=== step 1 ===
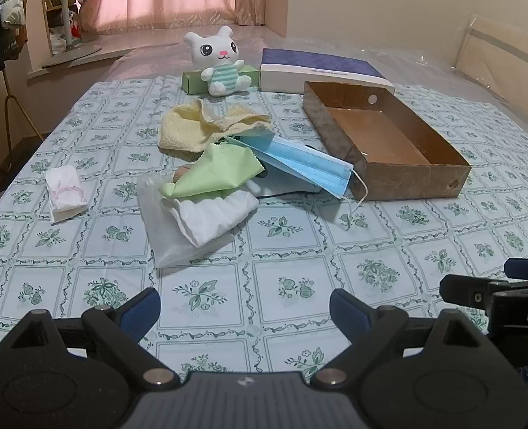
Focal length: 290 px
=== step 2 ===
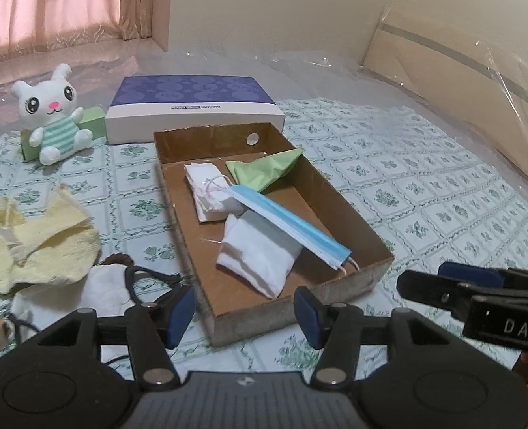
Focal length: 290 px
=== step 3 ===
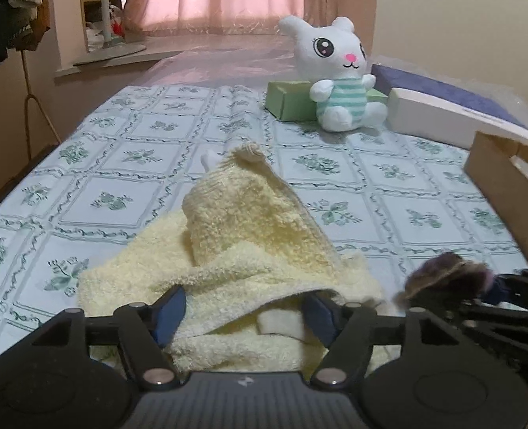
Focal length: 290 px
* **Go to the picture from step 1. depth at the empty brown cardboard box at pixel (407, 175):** 38.7 centimetres
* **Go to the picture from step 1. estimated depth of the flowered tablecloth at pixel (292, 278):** 30.8 centimetres
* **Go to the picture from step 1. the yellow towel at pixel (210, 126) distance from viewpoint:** 46.3 centimetres
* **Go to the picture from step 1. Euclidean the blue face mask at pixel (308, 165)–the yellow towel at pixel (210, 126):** 17.7 centimetres
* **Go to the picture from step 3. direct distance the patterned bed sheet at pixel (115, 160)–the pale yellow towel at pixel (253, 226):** 22.5 centimetres
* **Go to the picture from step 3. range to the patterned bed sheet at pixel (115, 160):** 29.7 centimetres
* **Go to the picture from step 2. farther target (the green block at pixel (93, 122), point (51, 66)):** point (51, 66)
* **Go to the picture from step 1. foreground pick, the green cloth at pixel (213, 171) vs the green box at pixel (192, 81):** the green cloth
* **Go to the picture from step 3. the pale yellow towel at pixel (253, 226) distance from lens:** 15.4 centimetres
